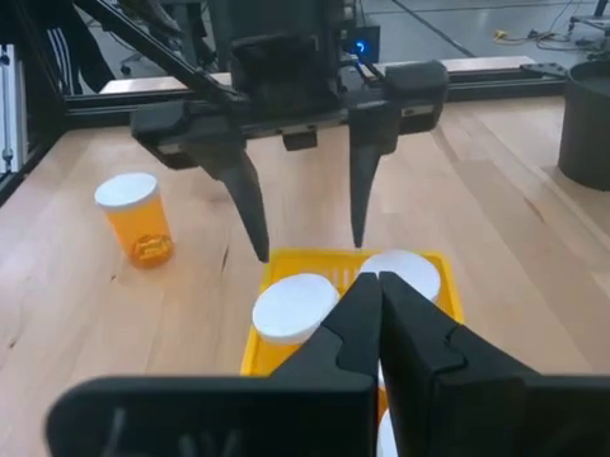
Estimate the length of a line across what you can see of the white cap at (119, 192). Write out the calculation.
Physical size ≈ 4.3 cm
Endpoints: (96, 196), (157, 186)
Apparent size = √((157 − 96)² + (196 − 186)²) = 62 px
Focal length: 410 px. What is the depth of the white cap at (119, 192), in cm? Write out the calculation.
Distance from the camera = focal length × physical size ÷ apparent size = 410 × 4.3 ÷ 62 = 28.4 cm
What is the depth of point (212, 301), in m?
0.306
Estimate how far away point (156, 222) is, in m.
0.320
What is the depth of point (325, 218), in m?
0.384
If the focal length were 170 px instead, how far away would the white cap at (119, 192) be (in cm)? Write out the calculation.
Distance from the camera = focal length × physical size ÷ apparent size = 170 × 4.3 ÷ 62 = 11.8 cm
